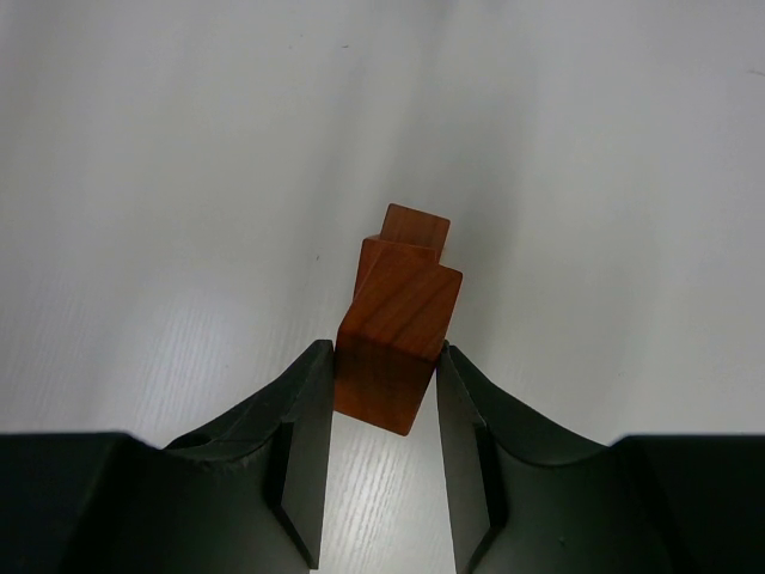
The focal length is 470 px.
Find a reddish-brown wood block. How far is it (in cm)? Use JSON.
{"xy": [391, 331], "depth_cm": 13.5}
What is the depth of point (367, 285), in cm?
14.7
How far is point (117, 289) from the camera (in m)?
0.31
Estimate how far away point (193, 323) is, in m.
0.31
